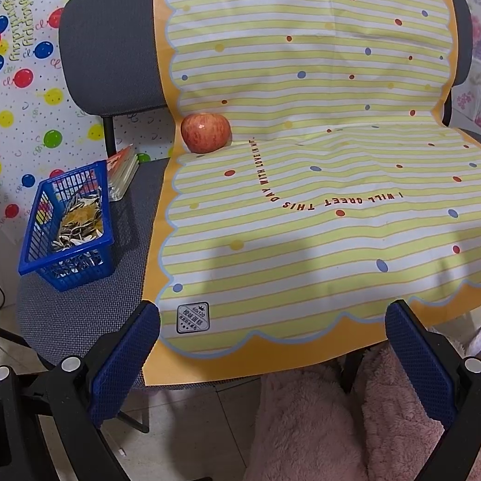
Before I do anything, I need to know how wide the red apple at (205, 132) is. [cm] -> 8.1 cm
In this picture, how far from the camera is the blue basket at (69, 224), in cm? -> 27.8 cm
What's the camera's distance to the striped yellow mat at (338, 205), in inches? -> 12.0 in
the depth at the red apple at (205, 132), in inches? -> 16.6 in
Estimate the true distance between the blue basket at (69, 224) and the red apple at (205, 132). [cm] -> 24.6 cm
